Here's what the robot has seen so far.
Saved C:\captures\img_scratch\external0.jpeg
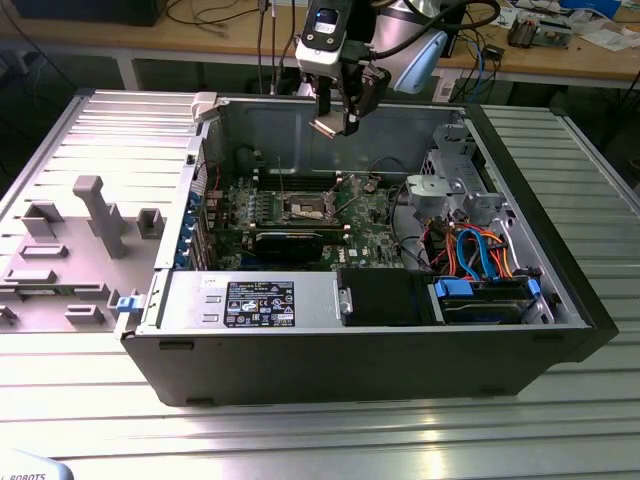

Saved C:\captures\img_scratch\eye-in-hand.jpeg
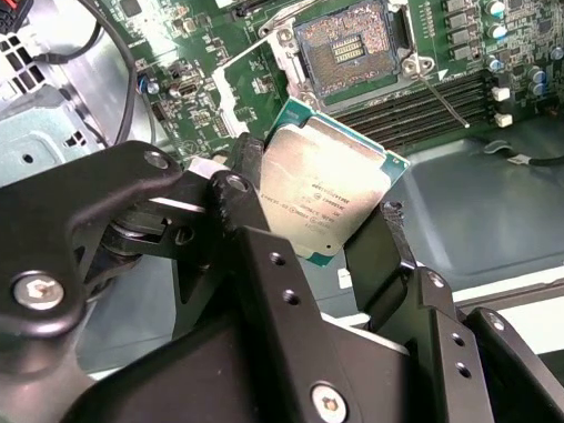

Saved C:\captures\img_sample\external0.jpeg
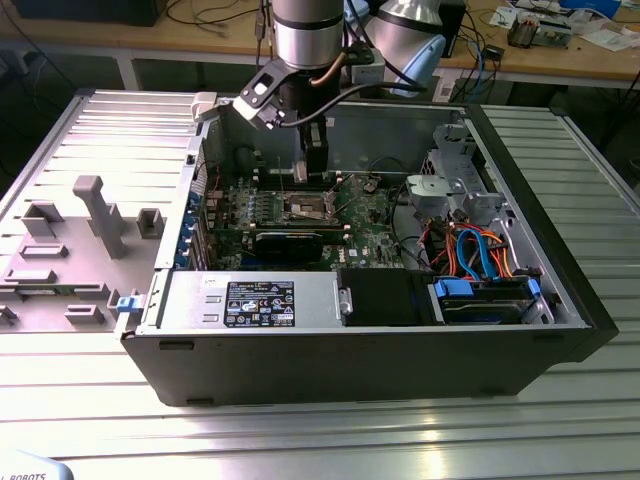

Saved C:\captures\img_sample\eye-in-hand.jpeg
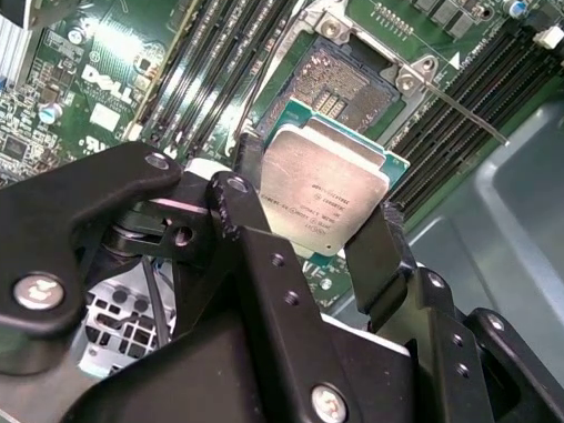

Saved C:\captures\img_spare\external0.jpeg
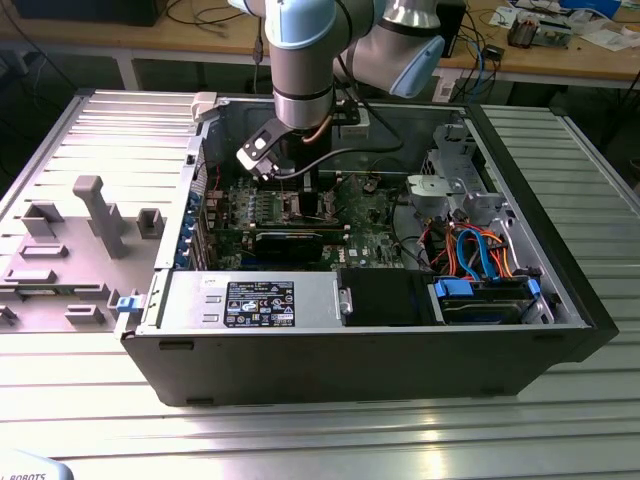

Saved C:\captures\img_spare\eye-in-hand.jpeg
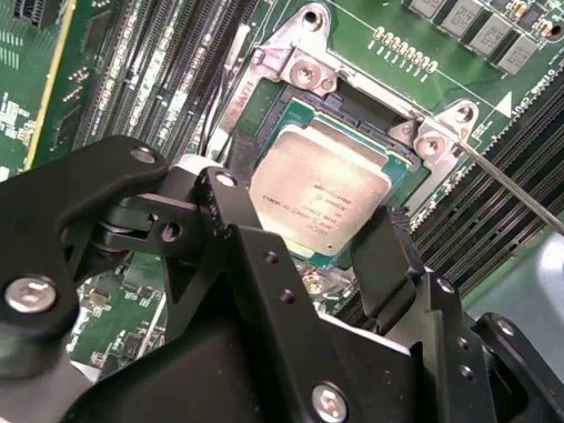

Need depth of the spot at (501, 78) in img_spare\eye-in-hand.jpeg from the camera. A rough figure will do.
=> 5 in
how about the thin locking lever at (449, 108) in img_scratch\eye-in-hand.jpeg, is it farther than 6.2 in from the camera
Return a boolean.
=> True
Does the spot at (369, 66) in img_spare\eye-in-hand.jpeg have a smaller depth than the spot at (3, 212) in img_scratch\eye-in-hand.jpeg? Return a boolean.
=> False
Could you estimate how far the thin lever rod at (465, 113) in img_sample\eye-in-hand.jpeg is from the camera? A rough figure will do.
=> 9 in
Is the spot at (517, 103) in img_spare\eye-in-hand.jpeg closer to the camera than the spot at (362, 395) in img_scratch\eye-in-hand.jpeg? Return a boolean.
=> False
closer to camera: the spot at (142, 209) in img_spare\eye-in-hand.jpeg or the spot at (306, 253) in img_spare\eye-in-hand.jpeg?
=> The spot at (142, 209) in img_spare\eye-in-hand.jpeg
